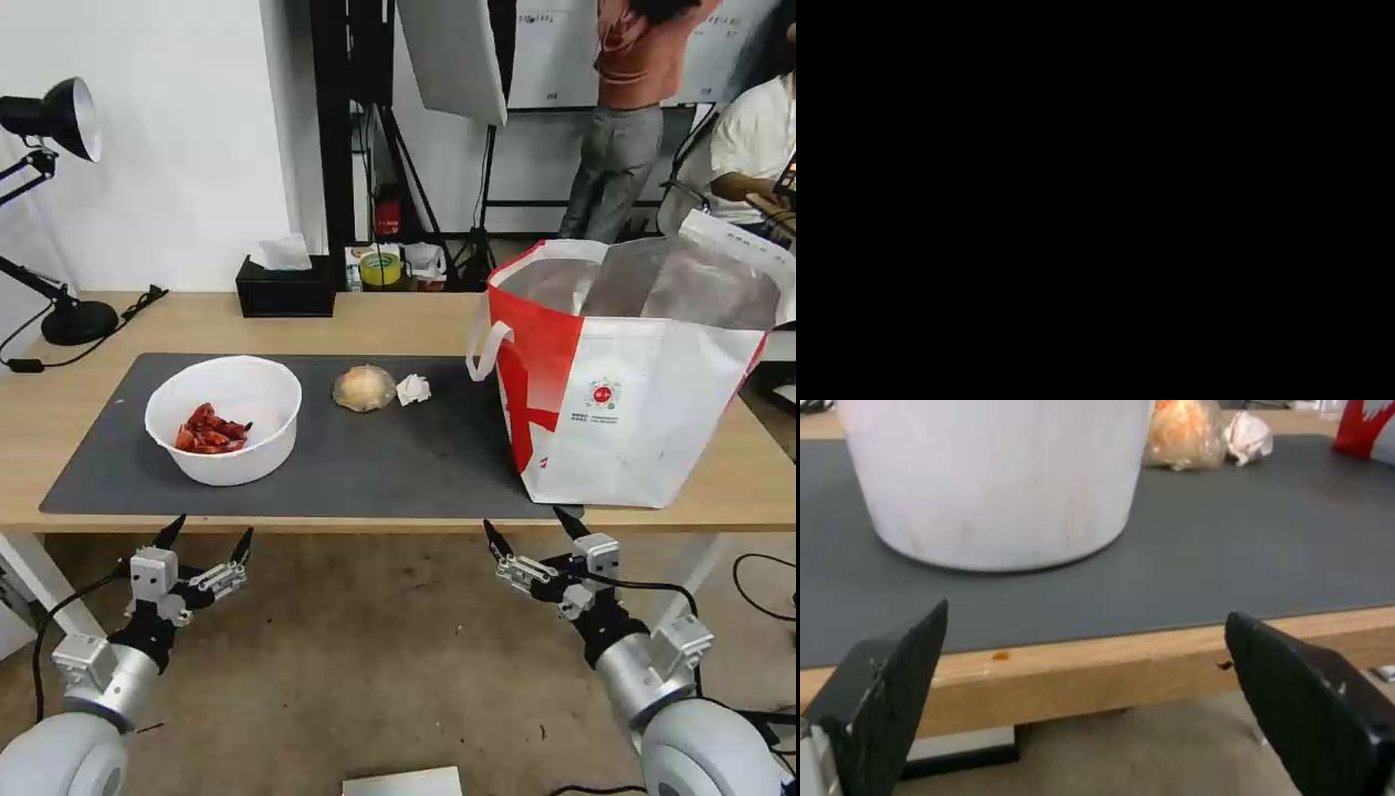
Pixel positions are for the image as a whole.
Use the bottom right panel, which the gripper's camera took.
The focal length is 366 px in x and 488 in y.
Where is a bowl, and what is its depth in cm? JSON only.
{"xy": [999, 459], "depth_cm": 17.4}
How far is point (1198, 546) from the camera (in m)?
0.248
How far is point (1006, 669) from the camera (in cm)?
15.8
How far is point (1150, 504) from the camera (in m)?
0.307
